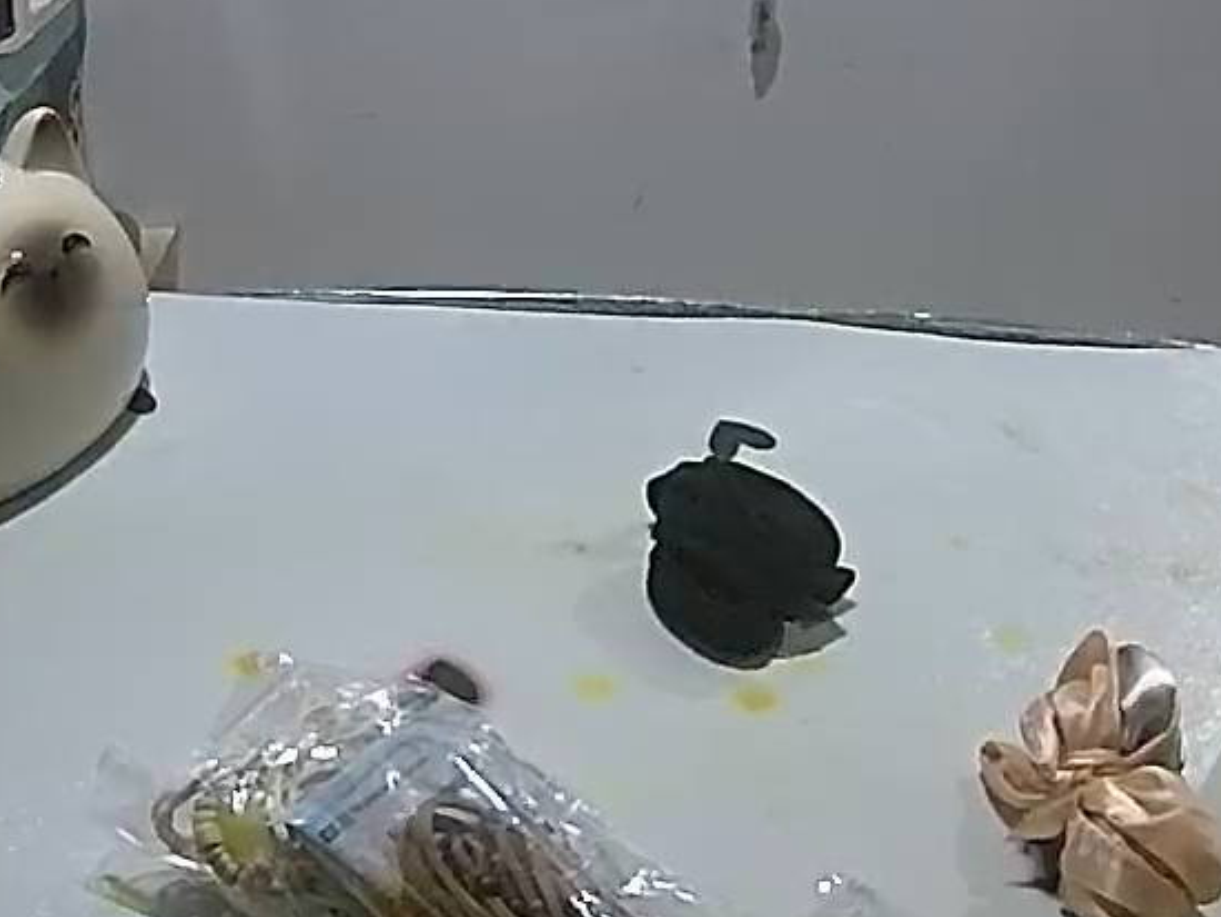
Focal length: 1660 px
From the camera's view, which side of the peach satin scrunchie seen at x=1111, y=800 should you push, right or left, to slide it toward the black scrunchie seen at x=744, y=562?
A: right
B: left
A
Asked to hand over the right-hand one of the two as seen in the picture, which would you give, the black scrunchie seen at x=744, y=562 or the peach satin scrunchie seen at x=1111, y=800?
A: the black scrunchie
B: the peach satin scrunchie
B
